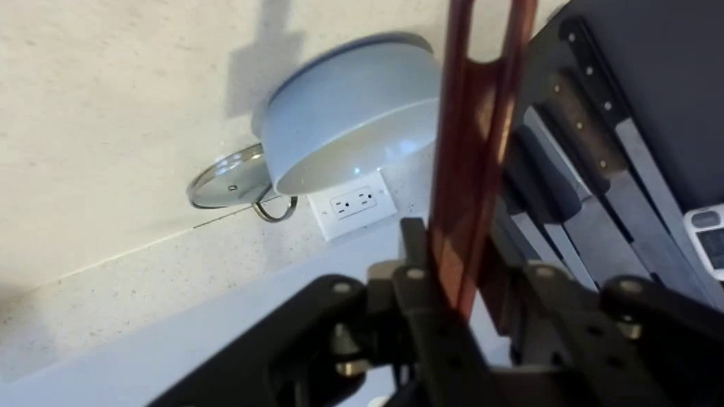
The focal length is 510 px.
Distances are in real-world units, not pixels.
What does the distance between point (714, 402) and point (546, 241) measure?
570mm

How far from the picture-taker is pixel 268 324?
4.14 inches

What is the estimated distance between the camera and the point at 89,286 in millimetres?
673

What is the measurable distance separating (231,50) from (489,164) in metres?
0.236

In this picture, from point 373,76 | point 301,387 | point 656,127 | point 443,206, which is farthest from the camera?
point 656,127

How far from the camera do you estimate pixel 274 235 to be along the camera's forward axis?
753mm

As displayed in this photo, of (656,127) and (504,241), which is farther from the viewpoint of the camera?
(656,127)

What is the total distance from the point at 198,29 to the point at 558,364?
0.250 m

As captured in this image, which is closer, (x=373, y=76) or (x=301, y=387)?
(x=301, y=387)

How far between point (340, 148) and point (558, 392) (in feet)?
1.393

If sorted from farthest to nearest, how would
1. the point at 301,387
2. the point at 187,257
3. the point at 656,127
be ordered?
the point at 187,257 → the point at 656,127 → the point at 301,387

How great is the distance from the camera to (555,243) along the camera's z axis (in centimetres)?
63.9

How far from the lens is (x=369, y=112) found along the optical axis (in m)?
0.350

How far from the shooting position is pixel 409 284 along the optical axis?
0.121 meters

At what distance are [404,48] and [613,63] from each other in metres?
0.201

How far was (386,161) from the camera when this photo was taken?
1.669 ft

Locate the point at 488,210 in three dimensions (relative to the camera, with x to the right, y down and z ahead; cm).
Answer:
(3.3, 0.2, 13.2)

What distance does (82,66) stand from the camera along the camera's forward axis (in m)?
0.262

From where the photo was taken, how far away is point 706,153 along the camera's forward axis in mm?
415

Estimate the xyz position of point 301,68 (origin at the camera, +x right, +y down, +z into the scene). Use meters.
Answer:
(-0.046, -0.101, 0.379)

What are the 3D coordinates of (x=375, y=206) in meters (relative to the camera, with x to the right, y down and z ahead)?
(0.021, 0.005, 0.785)

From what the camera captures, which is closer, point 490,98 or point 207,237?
point 490,98

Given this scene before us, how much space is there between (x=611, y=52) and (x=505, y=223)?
0.994 feet
